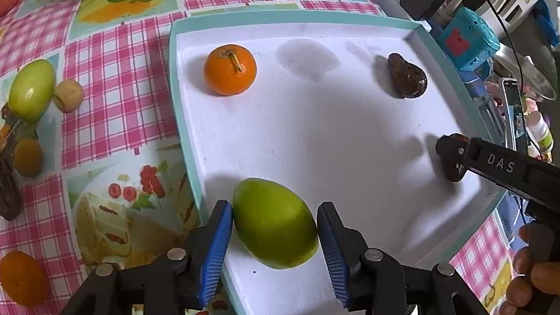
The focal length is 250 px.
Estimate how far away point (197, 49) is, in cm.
18.3
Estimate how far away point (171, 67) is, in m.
0.142
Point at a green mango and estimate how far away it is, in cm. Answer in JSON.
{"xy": [274, 223], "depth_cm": 10.5}
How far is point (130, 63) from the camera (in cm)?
16.8
